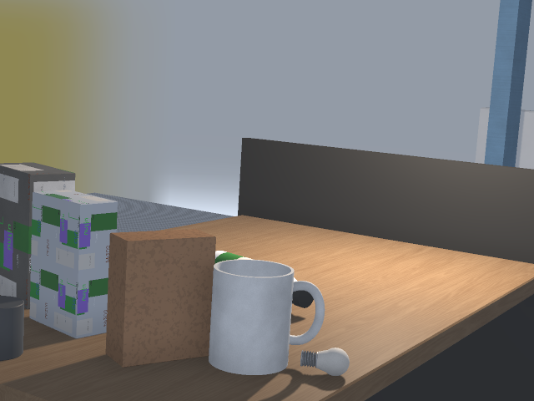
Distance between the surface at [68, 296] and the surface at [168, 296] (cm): 13.8 centimeters
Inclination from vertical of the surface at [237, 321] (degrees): 0 deg
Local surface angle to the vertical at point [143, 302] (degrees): 0 deg
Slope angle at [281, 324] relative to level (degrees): 90 deg
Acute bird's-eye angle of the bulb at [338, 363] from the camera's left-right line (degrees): 9 deg
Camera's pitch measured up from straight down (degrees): 82 deg
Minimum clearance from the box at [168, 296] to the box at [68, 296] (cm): 6.0 centimeters
